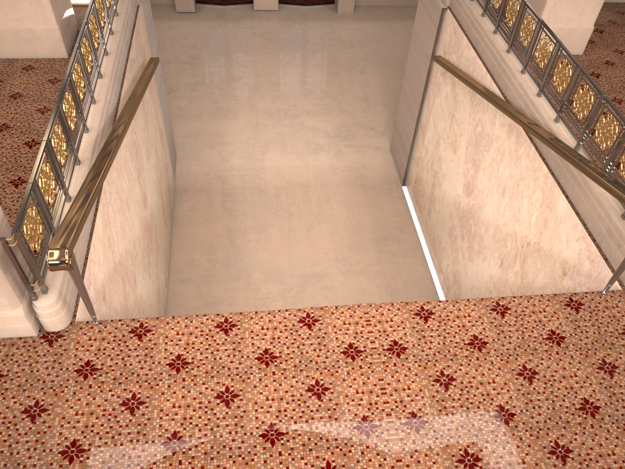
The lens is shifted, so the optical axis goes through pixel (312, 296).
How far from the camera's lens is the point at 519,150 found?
5480mm

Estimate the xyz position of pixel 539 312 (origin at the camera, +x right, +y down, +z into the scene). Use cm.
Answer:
(164, 12, 388)

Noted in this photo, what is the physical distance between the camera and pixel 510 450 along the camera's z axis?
320 cm

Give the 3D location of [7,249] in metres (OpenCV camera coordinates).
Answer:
(-1.73, -0.27, 3.05)

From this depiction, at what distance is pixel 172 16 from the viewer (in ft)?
43.0

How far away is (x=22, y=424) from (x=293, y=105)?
29.8 feet

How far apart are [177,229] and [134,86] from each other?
8.89ft

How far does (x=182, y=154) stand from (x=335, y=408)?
7.56m

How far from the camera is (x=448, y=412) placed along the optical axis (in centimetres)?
334

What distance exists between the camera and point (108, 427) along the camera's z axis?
3165 millimetres

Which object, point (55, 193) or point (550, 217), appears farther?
point (550, 217)

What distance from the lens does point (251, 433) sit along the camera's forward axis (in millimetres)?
3185

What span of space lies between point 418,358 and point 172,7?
1315 cm

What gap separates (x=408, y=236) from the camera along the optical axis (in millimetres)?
8630

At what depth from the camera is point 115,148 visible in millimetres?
4217

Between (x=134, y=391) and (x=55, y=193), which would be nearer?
(x=134, y=391)

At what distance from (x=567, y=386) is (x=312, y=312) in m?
1.75

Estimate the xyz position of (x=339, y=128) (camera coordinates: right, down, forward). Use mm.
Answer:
(515, -3254, 10437)

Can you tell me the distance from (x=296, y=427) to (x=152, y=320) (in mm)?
1256

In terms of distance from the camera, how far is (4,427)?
10.3 feet

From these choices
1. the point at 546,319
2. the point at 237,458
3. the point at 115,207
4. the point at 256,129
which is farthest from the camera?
the point at 256,129

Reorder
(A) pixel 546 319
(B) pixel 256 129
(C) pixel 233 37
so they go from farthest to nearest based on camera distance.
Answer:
(C) pixel 233 37
(B) pixel 256 129
(A) pixel 546 319
